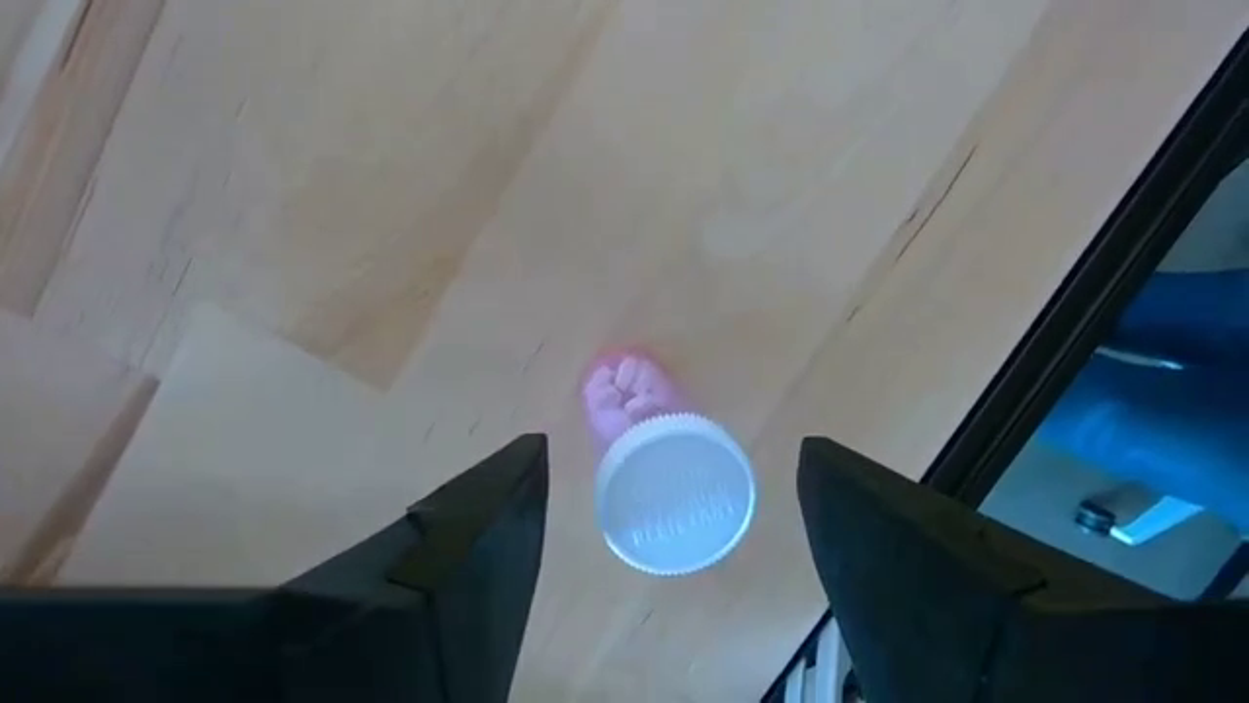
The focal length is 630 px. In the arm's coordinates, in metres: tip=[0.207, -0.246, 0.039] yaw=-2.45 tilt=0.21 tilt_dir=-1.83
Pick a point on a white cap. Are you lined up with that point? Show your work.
White cap: at (674, 487)
Where the gripper would land: (686, 465)
Offset right in the image ≈ -0.002 m
Offset up in the image ≈ -0.004 m
Image right, in the arm's axes = (cos(yaw), sin(yaw)) = (cos(-2.45), sin(-2.45)) = (-0.770, -0.638)
Image up, in the arm's axes = (-sin(yaw), cos(yaw)) = (0.638, -0.770)
Move = offset right × image right + offset up × image up = -0.002 × (-0.770, -0.638) + (-0.004) × (0.638, -0.770) = (-0.001, 0.004) m
Target = tip + move = (0.207, -0.246) + (-0.001, 0.004) = (0.206, -0.242) m
Length of the move = √((-0.001)² + 0.004²) = 0.004 m
Lined up (within 0.02 m)? 0.004 < 0.02, so yes
